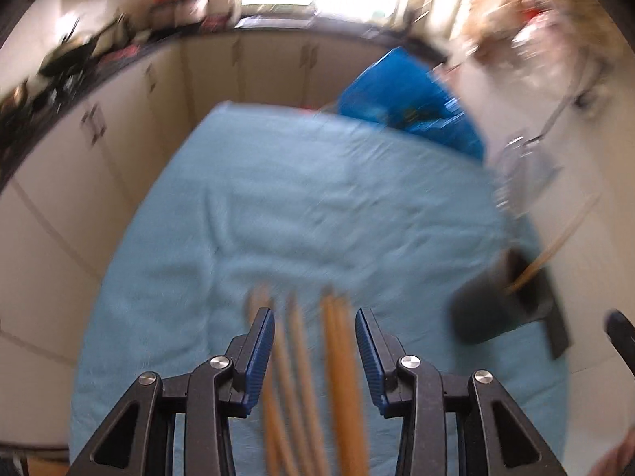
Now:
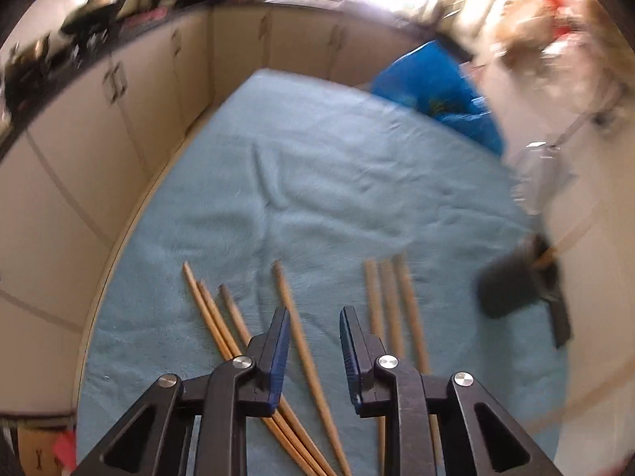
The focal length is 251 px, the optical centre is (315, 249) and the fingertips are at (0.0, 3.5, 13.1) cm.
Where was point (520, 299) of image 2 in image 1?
[495, 326]
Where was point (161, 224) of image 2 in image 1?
[123, 278]
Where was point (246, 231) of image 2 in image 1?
[197, 280]
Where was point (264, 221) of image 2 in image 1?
[213, 269]
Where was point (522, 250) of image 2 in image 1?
[493, 271]
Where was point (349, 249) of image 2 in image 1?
[298, 290]
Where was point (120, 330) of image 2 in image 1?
[95, 375]
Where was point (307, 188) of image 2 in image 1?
[256, 229]
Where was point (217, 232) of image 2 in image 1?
[170, 282]
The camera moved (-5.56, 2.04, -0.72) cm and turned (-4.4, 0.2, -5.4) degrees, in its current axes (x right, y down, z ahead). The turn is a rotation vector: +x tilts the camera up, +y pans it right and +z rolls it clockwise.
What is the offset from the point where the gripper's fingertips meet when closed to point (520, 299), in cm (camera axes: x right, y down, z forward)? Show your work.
In image 1: (495, 326)
Lens distortion: too large to triangulate
Depth ≈ 20.0 cm
Right of the camera ≈ 22.2 cm
Down from the camera ≈ 5.4 cm
Offset = (right, down, depth) − fingertips = (22.2, 5.4, 20.0) − (0.0, 3.5, 13.1) = (22.2, 1.9, 6.9) cm
Between the fingers? no
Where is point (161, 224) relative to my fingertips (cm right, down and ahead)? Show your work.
In image 1: (123, 278)
Lens distortion: too large to triangulate
Depth ≈ 22.6 cm
Right of the camera ≈ -16.2 cm
Down from the camera ≈ -2.6 cm
Offset = (right, down, depth) − fingertips = (-16.2, -2.6, 22.6) − (0.0, 3.5, 13.1) = (-16.2, -6.1, 9.5) cm
Between the fingers? no
